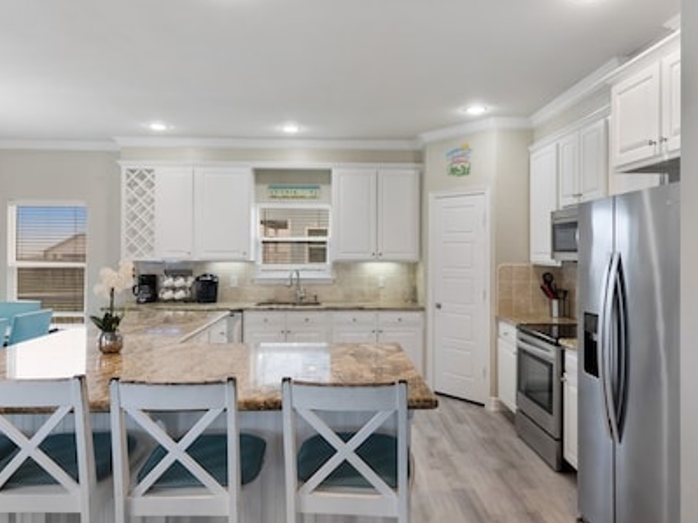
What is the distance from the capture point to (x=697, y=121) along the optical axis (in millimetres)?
1744

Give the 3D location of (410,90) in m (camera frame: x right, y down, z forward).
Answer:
(0.47, -1.33, 3.77)

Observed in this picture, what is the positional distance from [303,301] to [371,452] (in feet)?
12.6

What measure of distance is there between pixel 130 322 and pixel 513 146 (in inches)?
148

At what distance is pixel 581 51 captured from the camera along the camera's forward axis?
3046mm

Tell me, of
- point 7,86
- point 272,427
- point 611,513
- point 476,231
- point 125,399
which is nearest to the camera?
point 125,399

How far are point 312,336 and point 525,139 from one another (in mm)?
2870

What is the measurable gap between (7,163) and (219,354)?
4776 mm

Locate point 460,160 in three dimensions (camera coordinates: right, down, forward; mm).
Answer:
(1109, -1014, 4886)

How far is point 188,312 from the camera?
16.2 ft

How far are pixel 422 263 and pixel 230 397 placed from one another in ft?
13.4

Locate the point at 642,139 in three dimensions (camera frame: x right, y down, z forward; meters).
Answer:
(1.50, -0.63, 2.52)

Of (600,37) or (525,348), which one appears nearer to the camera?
(600,37)

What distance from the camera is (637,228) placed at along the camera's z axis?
2.17m

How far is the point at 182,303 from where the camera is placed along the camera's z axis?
17.9 ft

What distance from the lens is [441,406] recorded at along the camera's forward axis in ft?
15.3

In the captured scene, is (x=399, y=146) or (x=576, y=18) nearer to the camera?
(x=576, y=18)

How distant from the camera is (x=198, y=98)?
4.01 meters

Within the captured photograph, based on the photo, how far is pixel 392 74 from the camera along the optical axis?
3.43 m

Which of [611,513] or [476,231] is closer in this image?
[611,513]

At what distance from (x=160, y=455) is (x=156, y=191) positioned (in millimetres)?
4126

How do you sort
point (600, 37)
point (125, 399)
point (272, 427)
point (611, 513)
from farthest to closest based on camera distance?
point (600, 37)
point (611, 513)
point (272, 427)
point (125, 399)

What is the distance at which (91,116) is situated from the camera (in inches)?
179
